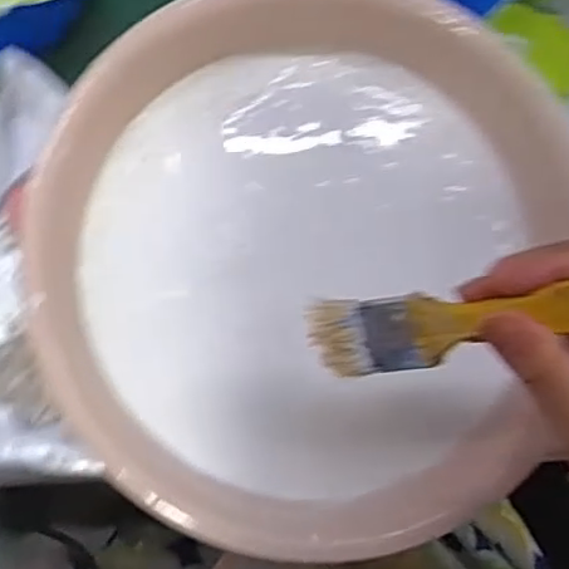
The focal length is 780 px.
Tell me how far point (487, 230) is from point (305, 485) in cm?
18.3

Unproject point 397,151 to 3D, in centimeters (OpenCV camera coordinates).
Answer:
(6.7, -8.0, 47.2)

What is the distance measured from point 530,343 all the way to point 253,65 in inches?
9.82

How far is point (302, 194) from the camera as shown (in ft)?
1.542

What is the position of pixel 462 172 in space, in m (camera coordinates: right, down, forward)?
(0.104, -0.067, 0.470)

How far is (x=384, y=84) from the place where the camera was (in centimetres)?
47.6

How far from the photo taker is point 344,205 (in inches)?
18.65

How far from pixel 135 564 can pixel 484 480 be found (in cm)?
26.9

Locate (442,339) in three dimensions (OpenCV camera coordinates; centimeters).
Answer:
(6.9, 2.4, 35.2)

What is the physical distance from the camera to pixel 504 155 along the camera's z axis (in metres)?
0.464

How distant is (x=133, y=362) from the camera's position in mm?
467

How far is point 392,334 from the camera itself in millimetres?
363

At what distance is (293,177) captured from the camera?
0.470 m

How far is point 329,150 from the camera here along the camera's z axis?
0.473 meters

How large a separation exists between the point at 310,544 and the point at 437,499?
0.082m

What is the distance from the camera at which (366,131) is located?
1.559 feet

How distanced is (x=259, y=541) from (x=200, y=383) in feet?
0.342
